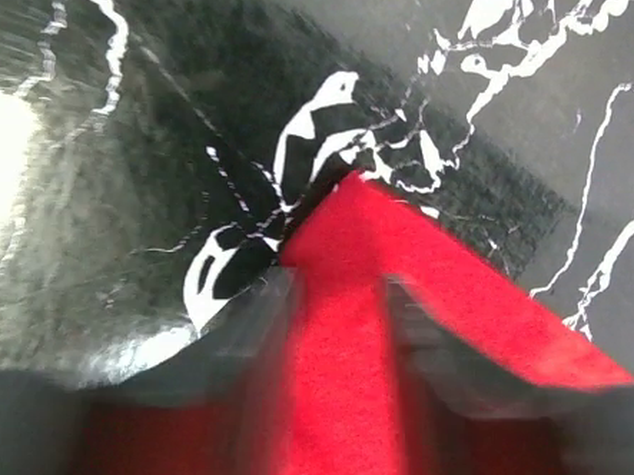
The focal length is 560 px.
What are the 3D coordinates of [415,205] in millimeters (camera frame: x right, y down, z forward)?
(28, -9, 157)

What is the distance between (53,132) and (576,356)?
171 mm

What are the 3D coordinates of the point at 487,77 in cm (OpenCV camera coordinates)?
(4.7, -4.4, 15.0)

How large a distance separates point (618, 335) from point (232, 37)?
0.166 metres

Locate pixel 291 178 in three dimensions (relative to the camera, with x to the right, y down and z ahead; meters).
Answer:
(-0.007, -0.015, 0.145)

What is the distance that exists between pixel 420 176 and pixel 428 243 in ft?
0.064

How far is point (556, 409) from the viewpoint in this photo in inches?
1.29

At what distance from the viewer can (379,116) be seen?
0.477ft

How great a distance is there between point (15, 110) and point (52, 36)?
18 millimetres

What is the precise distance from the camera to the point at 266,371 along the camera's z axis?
8.0 cm

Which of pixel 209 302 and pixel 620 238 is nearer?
pixel 209 302

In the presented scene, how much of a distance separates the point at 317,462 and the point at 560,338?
0.288 ft

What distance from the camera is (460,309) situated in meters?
0.163

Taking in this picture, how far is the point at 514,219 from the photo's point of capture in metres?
0.167

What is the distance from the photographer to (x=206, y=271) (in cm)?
14.8

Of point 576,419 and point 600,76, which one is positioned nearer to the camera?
point 576,419

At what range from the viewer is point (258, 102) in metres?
0.136

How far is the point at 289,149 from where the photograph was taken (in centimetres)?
14.2

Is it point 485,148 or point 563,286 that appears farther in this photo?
point 563,286

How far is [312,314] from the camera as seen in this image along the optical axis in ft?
0.513

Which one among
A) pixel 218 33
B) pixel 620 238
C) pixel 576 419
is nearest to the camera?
pixel 576 419

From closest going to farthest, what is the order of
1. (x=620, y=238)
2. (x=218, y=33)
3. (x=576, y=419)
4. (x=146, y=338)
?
(x=576, y=419)
(x=218, y=33)
(x=146, y=338)
(x=620, y=238)

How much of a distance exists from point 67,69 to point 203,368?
0.264ft
